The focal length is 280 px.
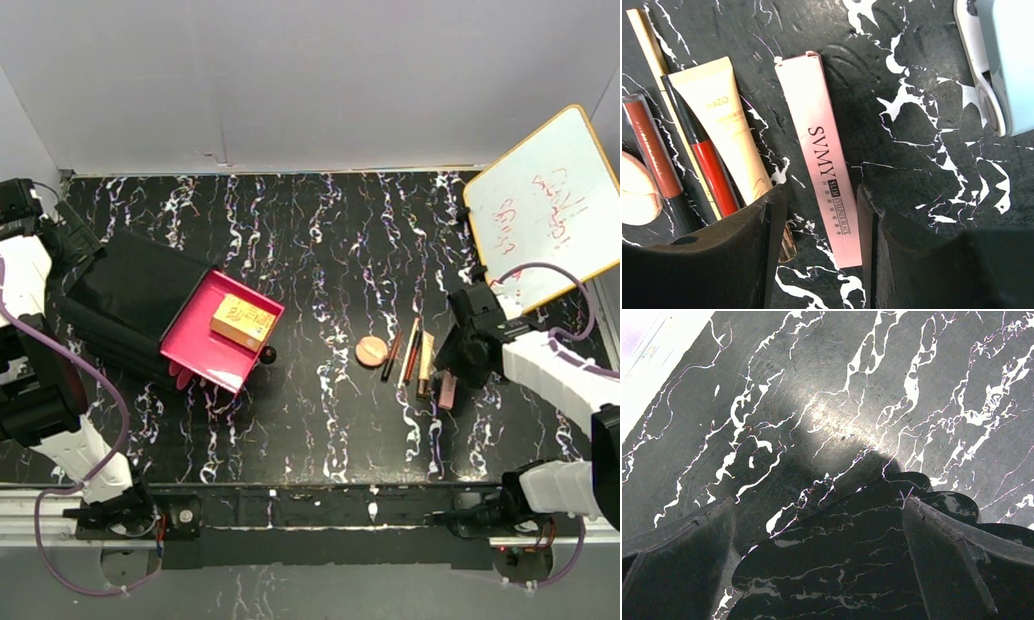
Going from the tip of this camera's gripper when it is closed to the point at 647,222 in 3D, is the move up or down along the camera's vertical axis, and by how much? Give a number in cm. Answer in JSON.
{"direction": "down", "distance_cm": 2.9}

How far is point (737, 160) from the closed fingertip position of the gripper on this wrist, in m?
0.05

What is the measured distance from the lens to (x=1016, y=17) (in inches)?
3.19

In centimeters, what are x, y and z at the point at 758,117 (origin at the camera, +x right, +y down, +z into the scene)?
(-3.9, -2.1, 15.7)

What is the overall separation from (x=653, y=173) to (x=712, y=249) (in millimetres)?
140

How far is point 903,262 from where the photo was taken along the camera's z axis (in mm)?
50

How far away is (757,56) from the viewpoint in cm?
14.2

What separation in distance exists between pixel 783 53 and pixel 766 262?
0.10 m

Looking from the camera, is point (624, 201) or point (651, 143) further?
point (624, 201)

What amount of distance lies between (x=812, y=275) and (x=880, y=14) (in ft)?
0.58

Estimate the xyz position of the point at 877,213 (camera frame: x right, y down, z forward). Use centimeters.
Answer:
(1.8, 2.1, 9.9)

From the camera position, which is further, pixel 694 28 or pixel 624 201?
pixel 624 201

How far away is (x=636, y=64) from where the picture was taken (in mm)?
157

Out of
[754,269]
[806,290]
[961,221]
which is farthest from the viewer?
[806,290]

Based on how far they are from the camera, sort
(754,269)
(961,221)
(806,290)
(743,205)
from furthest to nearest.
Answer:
(806,290) → (743,205) → (961,221) → (754,269)

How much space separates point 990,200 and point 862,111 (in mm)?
87

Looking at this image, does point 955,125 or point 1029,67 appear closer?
point 1029,67

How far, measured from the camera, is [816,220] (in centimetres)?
18.2

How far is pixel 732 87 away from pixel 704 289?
112 millimetres

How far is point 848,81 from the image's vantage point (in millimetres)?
139

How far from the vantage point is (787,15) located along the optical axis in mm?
131

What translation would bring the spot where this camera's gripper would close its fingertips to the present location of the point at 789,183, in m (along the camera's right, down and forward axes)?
(-0.019, -0.001, 0.024)

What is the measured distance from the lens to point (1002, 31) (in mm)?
84

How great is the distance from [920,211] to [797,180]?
0.08m

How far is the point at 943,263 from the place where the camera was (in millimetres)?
40

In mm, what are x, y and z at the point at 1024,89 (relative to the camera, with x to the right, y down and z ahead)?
(68, -22, 94)

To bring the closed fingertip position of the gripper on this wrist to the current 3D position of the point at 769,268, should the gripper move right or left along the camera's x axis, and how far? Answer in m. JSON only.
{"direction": "left", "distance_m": 0.018}
